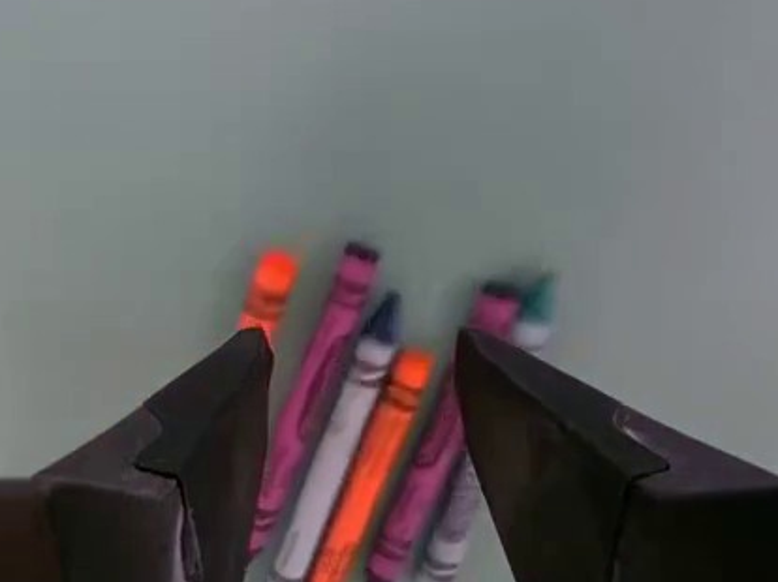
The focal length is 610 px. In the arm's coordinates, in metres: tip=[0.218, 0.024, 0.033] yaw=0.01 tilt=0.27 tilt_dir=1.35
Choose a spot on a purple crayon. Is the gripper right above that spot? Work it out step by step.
Purple crayon: at (297, 425)
Where the gripper would land: (346, 331)
Offset right in the image: about -0.011 m
Offset up in the image: about -0.022 m
Image right, in the arm's axes = (cos(yaw), sin(yaw)) = (cos(0.01), sin(0.01)) = (1.000, 0.010)
Image up, in the arm's axes = (-sin(yaw), cos(yaw)) = (-0.010, 1.000)
Move = offset right * image right + offset up * image up = -0.011 * (1.000, 0.010) + (-0.022) * (-0.010, 1.000) = (-0.011, -0.022) m
Target = tip + move = (0.218, 0.024) + (-0.011, -0.022) = (0.207, 0.002) m
Distance to move = sqrt((-0.011)^2 + (-0.022)^2) = 0.025 m
Lined up (within 0.02 m)? 0.025 >= 0.02, so no
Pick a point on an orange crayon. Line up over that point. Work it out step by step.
Orange crayon: at (389, 423)
Where the gripper would land: (346, 331)
Offset right in the image: about 0.010 m
Offset up in the image: about -0.020 m
Image right, in the arm's axes = (cos(yaw), sin(yaw)) = (cos(0.01), sin(0.01)) = (1.000, 0.010)
Image up, in the arm's axes = (-sin(yaw), cos(yaw)) = (-0.010, 1.000)
Move = offset right * image right + offset up * image up = 0.010 * (1.000, 0.010) + (-0.020) * (-0.010, 1.000) = (0.010, -0.020) m
Target = tip + move = (0.218, 0.024) + (0.010, -0.020) = (0.228, 0.004) m
Distance to move = sqrt(0.010^2 + (-0.020)^2) = 0.022 m
Lined up before the move (within 0.02 m)? 0.022 >= 0.02, so no
